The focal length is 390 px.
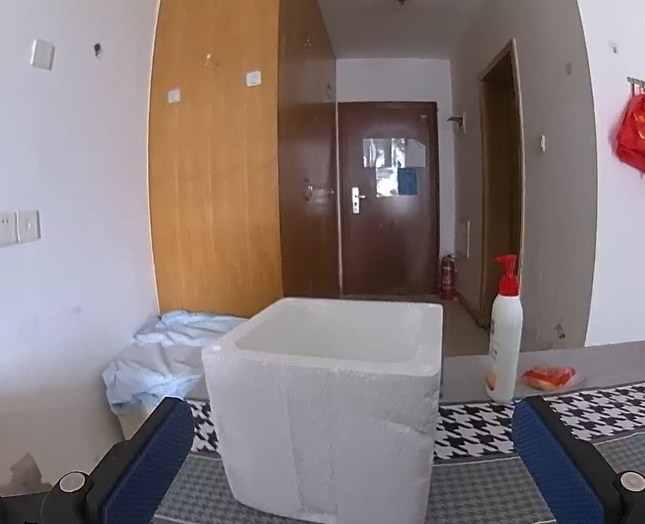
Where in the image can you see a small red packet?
[550,375]

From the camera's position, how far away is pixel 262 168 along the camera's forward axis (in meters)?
1.472

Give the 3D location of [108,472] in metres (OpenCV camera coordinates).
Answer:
(-0.050, 0.046, 0.068)

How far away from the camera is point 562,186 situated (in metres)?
1.511

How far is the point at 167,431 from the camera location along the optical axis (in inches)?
3.56

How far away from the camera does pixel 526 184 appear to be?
1931mm

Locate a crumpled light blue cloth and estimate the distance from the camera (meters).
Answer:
(161, 352), 1.298 meters

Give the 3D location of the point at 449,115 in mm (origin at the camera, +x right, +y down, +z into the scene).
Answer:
(1290, -1545, 3660)

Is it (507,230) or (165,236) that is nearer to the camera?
(165,236)

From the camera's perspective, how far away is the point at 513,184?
256.2cm

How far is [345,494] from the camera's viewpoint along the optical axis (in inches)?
10.22

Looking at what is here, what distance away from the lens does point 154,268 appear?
5.223 ft

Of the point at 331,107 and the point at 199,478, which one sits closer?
the point at 199,478

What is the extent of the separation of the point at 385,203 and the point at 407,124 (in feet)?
2.856

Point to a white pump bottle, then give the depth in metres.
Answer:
[506, 333], 0.444 metres

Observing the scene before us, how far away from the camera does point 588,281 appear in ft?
4.265

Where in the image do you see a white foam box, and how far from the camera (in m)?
(324,415), 0.250 m

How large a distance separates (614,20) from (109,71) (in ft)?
6.789

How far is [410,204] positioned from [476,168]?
1.002 m

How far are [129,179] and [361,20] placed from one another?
7.941ft

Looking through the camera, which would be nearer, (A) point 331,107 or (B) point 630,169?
(B) point 630,169
